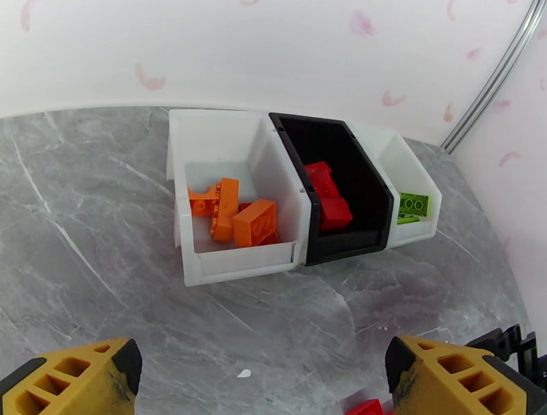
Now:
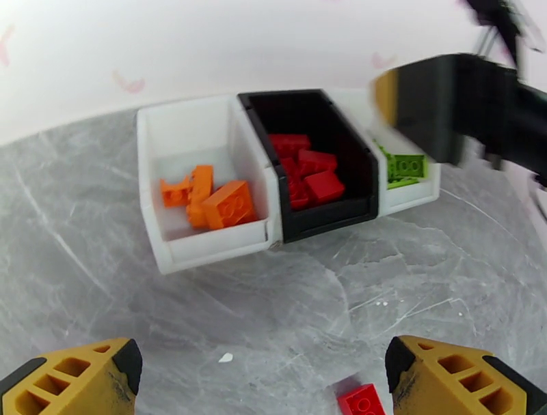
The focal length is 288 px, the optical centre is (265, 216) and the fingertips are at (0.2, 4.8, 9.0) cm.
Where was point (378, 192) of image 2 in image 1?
[389, 227]
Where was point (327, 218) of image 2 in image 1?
[344, 246]
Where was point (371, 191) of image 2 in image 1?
[384, 225]
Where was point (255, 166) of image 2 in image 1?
[287, 189]
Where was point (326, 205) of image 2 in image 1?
[345, 234]
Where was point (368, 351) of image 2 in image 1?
[371, 371]
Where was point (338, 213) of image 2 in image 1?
[353, 242]
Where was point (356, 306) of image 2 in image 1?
[361, 329]
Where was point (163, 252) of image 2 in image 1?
[192, 264]
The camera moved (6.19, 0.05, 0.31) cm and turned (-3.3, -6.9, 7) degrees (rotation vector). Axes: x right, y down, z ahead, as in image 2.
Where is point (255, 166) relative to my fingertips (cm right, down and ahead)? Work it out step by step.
Same point in image 1: (287, 189)
Lens distortion: small
Corrected for the turn = (287, 189) rotated by (3.3, 6.9, -7) degrees = (318, 167)
Parallax in x = 318 - 255 = 63 px
Pixels from centre = 318 - 265 = 53 px
Depth = (focal length * move right - pixels from centre * move ahead) / parallax = (288 * 6.19 - 53 * 0.31) / 63 = (1782.72 - 16.43) / 63 = 1766.29 / 63 = 28.0 cm
Right of the camera = (x - centre x) * depth / focal length = (255 - 265) * 28.0 / 288 = -1.0 cm
Down from the camera = (y - centre y) * depth / focal length = (166 - 216) * 28.0 / 288 = -4.9 cm
Offset = (right, down, depth) - fingertips = (-1.0, -4.9, 28.0) - (0.2, 4.8, 9.0) = (-1.2, -9.7, 19.0) cm
Between the fingers? no
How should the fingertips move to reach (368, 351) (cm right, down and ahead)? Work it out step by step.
Same point in image 1: (371, 371)
Lens distortion: too large to triangulate
Depth by eye ~ 25.2 cm
Right of the camera ~ 10.6 cm
Down from the camera ~ 13.7 cm
Offset = (right, down, depth) - fingertips = (10.6, 13.7, 25.2) - (0.2, 4.8, 9.0) = (10.4, 8.9, 16.2) cm
Between the fingers? no
